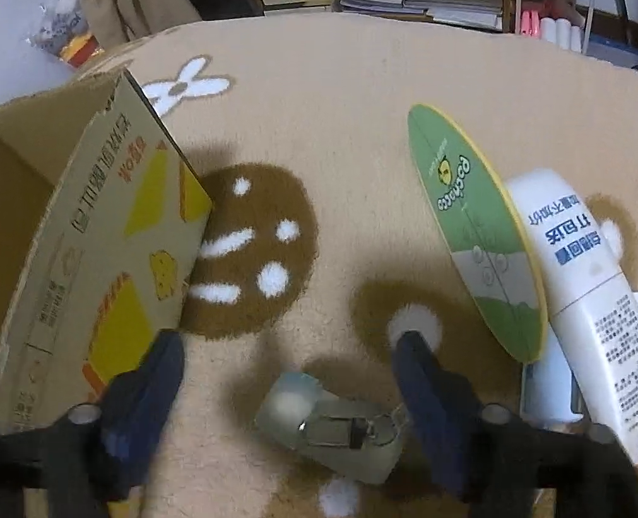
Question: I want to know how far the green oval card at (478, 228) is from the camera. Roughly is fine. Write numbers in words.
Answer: one hundred sixty-eight millimetres

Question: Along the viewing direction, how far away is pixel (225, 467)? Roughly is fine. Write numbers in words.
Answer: one hundred sixty-seven millimetres

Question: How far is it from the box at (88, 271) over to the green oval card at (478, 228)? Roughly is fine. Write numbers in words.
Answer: one hundred sixty-eight millimetres

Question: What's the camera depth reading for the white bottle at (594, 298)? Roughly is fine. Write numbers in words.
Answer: one hundred twenty-seven millimetres

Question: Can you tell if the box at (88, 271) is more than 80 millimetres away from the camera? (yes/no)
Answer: yes

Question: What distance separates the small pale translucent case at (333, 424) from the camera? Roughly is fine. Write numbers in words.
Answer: one hundred twenty-three millimetres

